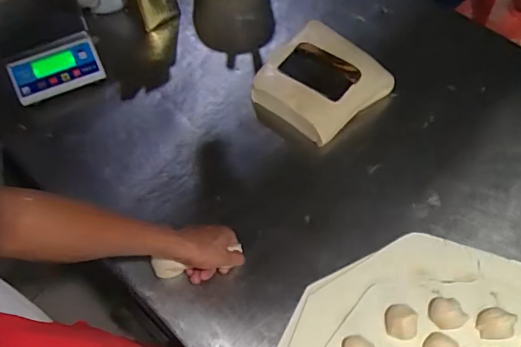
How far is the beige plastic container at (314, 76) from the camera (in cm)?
91.4
